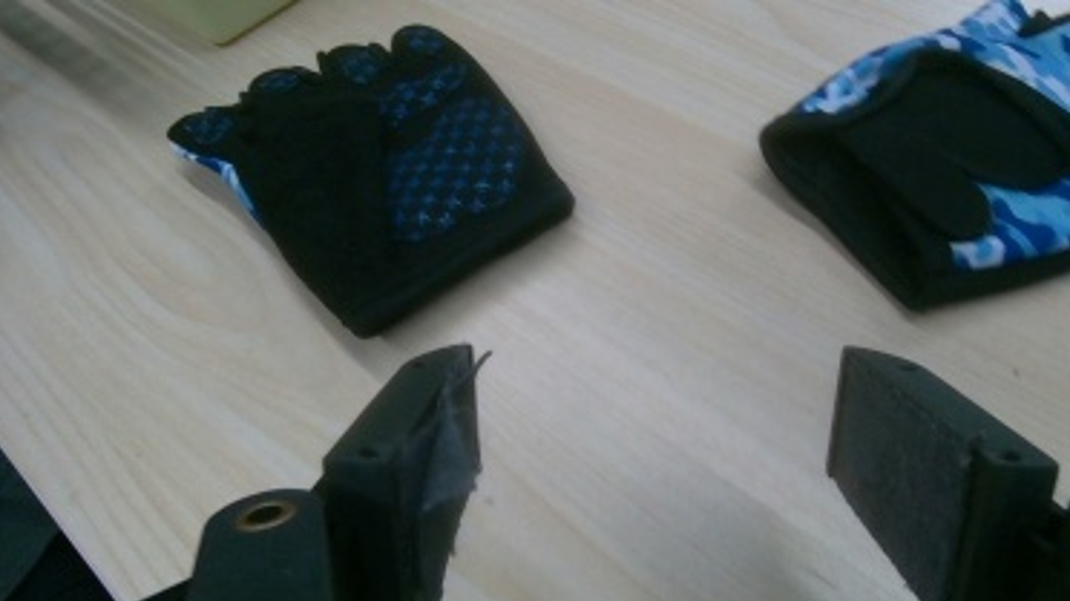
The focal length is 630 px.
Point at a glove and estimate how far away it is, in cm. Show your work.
Position in the image: (375, 153)
Edge pixels: (270, 231), (498, 91)
Span in the image = √((498 − 270)² + (231 − 91)²) = 268 px
Actual span ≈ 7.7 cm
Distance = focal length × actual span ÷ span in the image = 630 × 7.7 ÷ 268 = 18.1 cm
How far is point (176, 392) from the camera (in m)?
0.160
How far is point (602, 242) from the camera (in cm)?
17.3
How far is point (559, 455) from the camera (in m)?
0.144
